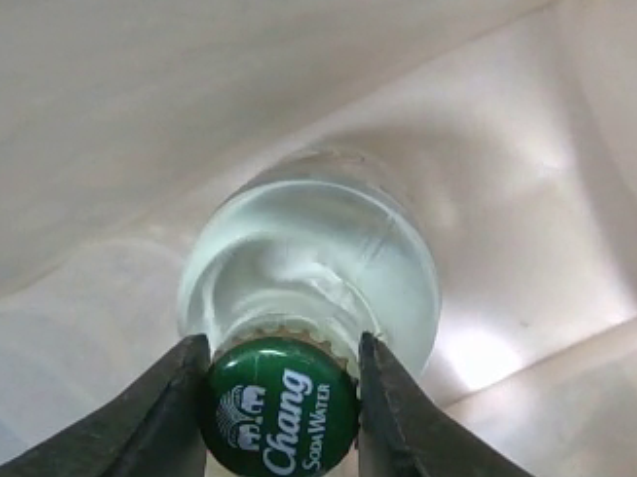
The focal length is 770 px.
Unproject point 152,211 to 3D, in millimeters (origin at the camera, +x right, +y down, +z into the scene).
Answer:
(-63, -10, 291)

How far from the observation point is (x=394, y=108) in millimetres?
278

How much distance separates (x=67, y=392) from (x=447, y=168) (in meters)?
0.158

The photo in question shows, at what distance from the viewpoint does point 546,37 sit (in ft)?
0.869

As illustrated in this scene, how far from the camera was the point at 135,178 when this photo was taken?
231 millimetres

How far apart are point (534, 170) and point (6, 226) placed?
18.1cm

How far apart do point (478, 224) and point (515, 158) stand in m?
0.028

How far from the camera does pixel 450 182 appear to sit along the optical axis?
28.2 cm

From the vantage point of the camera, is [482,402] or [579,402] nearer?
[579,402]

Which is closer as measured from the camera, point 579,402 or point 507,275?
point 579,402

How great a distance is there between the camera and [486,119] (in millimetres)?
275

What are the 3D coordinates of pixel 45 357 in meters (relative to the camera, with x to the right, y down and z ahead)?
(-0.068, 0.030, 0.189)

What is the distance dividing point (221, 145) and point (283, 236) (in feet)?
0.284

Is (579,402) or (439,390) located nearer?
(579,402)

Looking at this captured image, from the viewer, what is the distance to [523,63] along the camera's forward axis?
26.9 cm

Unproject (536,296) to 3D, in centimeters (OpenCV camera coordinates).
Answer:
(8.2, 2.2, 28.8)

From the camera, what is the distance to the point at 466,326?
0.965ft

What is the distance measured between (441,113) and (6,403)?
177 mm

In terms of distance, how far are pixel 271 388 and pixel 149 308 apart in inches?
6.30

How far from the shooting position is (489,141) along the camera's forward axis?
27.7 cm

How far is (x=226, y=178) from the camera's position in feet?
0.940
